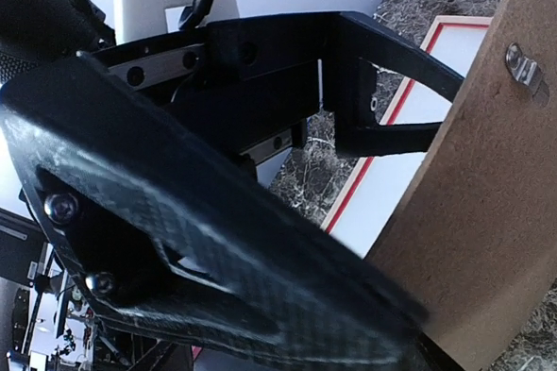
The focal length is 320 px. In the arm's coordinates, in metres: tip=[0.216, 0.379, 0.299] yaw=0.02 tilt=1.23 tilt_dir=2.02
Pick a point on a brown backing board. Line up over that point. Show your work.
Brown backing board: at (511, 144)
Going straight down, the gripper lands at: (294, 349)
Offset right in the picture ≈ 0.077 m
Offset up in the picture ≈ 0.046 m
Picture right, in the arm's axes = (cos(yaw), sin(yaw)) = (cos(0.02), sin(0.02)) = (1.000, 0.020)
Picture up, in the arm's axes = (-sin(yaw), cos(yaw)) = (-0.020, 1.000)
Move = offset right × picture right + offset up × picture up = 0.077 × (1.000, 0.020) + 0.046 × (-0.020, 1.000) = (0.076, 0.048) m
Goal = tip + move = (0.216, 0.379) + (0.076, 0.048) = (0.292, 0.427) m
Length of the move = √(0.076² + 0.048²) = 0.090 m
Already lined up (within 0.02 m)? 0.090 ≥ 0.02, so no
